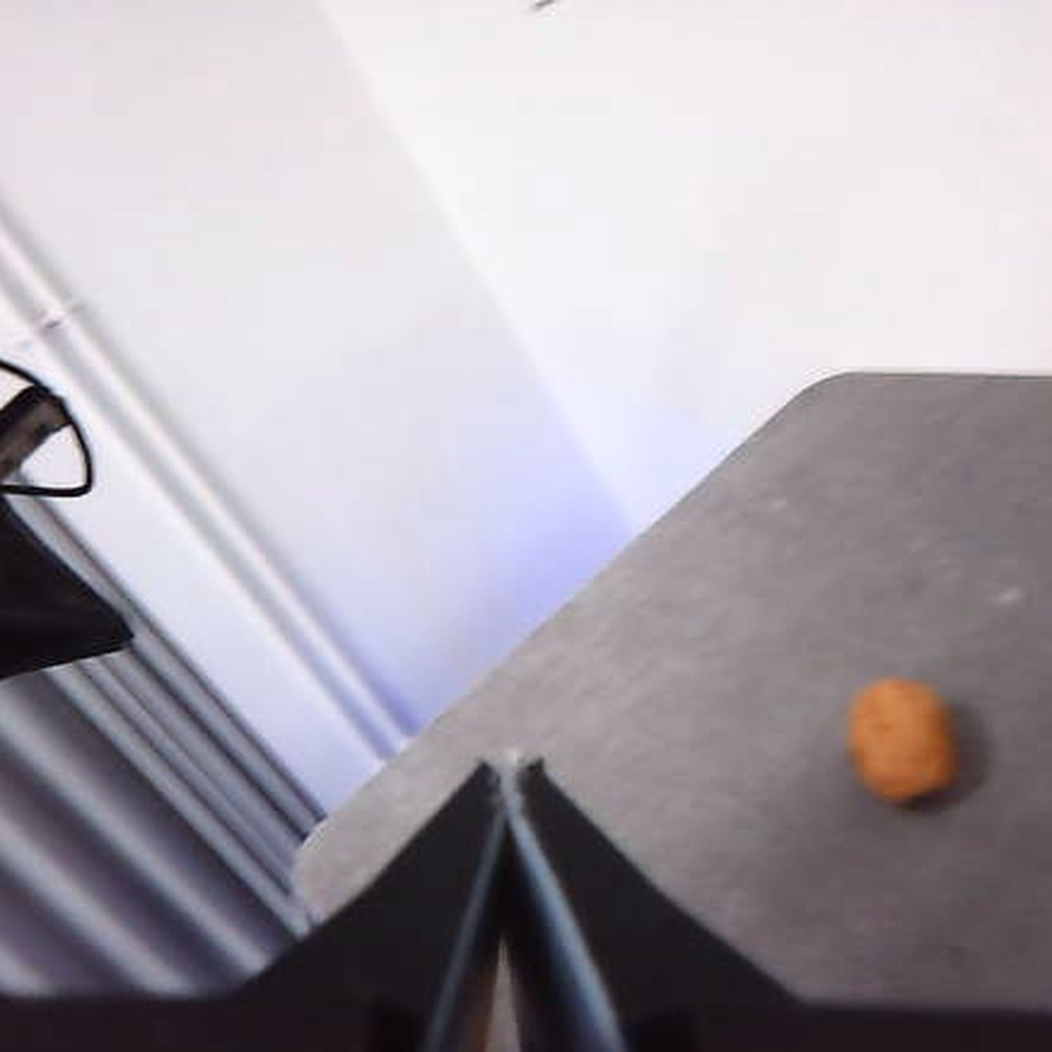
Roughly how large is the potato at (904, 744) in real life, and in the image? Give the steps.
Actual span ≈ 7.7 cm
Endpoints: (904, 679), (904, 807)
Apparent span = 807 − 679 = 128 px
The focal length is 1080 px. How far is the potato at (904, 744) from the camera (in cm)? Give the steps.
Distance = focal length × actual span / apparent span = 1080 × 7.7 / 128 = 65.0 cm
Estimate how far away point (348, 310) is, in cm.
150.8
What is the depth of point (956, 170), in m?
0.89
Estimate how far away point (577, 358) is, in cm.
152.1
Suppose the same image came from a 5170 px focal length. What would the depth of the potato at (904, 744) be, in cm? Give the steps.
Distance = focal length × actual span / apparent span = 5170 × 7.7 / 128 = 311.0 cm
